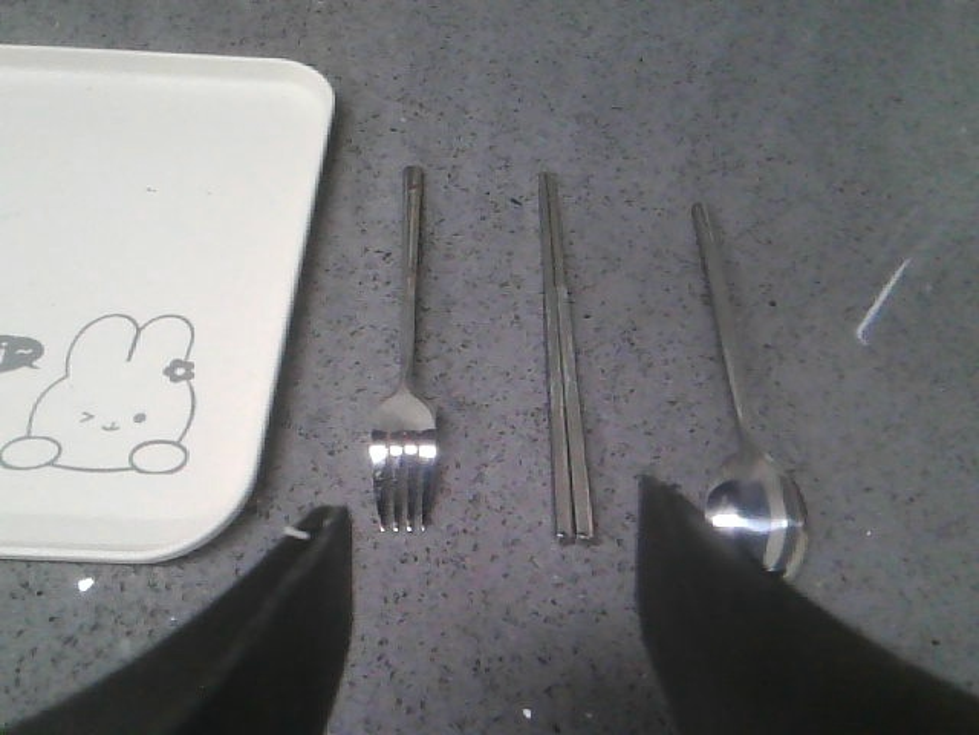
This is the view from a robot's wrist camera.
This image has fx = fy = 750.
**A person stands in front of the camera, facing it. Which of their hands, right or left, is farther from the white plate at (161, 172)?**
Left

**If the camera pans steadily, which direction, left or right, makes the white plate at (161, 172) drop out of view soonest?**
Right

